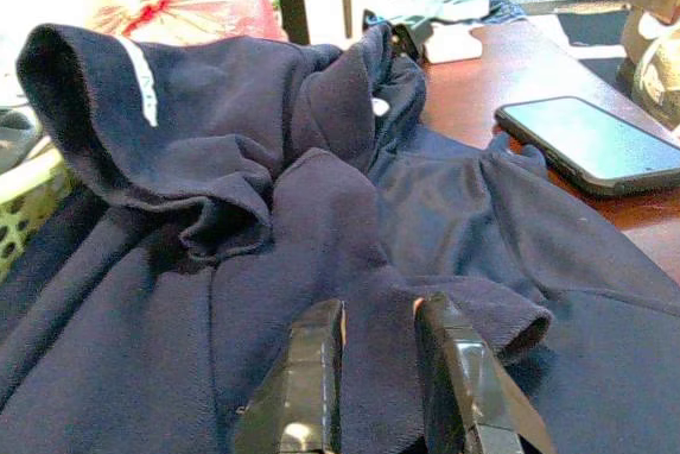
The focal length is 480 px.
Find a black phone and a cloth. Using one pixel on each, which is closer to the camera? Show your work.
Black phone: at (608, 156), depth ≈ 30.2 cm
Cloth: at (94, 416), depth ≈ 15.5 cm
Depths: 15.5 < 30.2
Closer: cloth
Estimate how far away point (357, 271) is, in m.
0.204
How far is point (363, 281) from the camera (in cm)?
20.1
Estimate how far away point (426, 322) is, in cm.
9.4
